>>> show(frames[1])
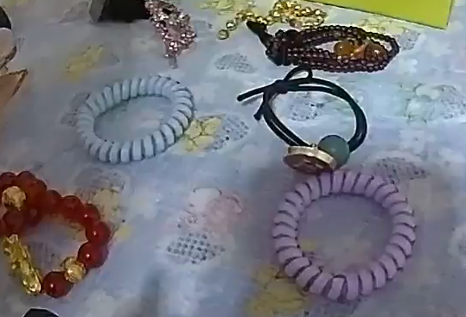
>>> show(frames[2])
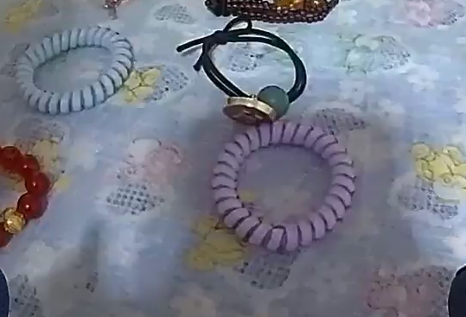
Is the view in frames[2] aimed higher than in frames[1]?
no
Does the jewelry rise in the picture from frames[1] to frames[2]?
yes
